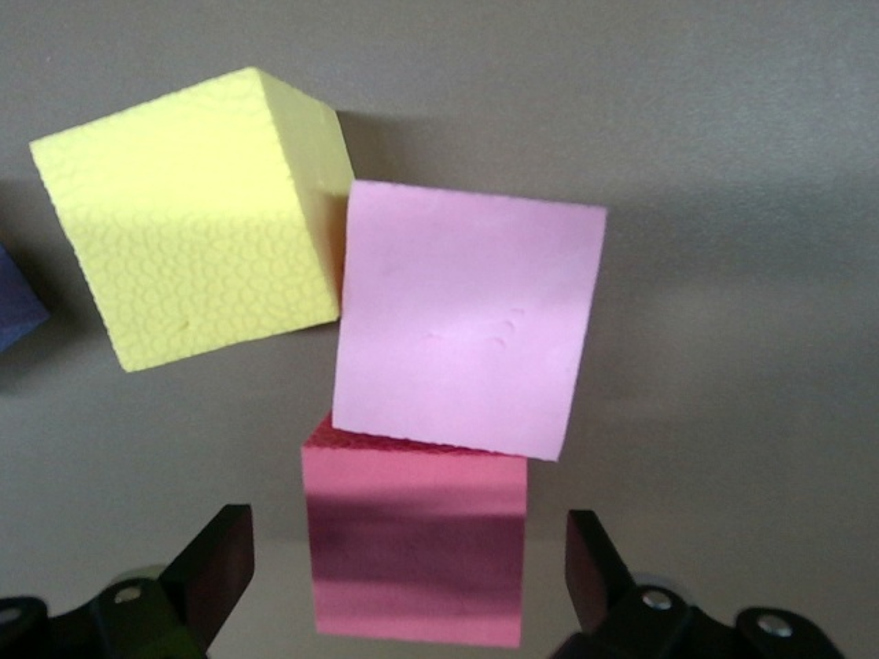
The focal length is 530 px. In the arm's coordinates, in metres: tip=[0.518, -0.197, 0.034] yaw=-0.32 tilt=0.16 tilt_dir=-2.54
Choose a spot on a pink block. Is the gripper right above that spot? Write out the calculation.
Pink block: at (416, 525)
Where the gripper would land: (410, 536)
Offset right in the image ≈ 0.005 m
Offset up in the image ≈ 0.015 m
Image right, in the arm's axes = (cos(yaw), sin(yaw)) = (cos(-0.32), sin(-0.32)) = (0.949, -0.315)
Image up, in the arm's axes = (-sin(yaw), cos(yaw)) = (0.315, 0.949)
Move = offset right * image right + offset up * image up = 0.005 * (0.949, -0.315) + 0.015 * (0.315, 0.949) = (0.009, 0.013) m
New position = tip + move = (0.518, -0.197) + (0.009, 0.013) = (0.527, -0.184) m
Length of the move = sqrt(0.009^2 + 0.013^2) = 0.016 m
Lined up (within 0.02 m)? 0.016 < 0.02, so yes
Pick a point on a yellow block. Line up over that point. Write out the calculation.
Yellow block: at (199, 199)
Where the gripper would land: (410, 536)
Offset right in the image ≈ -0.042 m
Offset up in the image ≈ 0.102 m
Image right, in the arm's axes = (cos(yaw), sin(yaw)) = (cos(-0.32), sin(-0.32)) = (0.949, -0.315)
Image up, in the arm's axes = (-sin(yaw), cos(yaw)) = (0.315, 0.949)
Move = offset right * image right + offset up * image up = -0.042 * (0.949, -0.315) + 0.102 * (0.315, 0.949) = (-0.008, 0.110) m
New position = tip + move = (0.518, -0.197) + (-0.008, 0.110) = (0.510, -0.087) m
Length of the move = sqrt((-0.008)^2 + 0.110^2) = 0.110 m
Lined up before the move (within 0.02 m)? 0.110 >= 0.02, so no
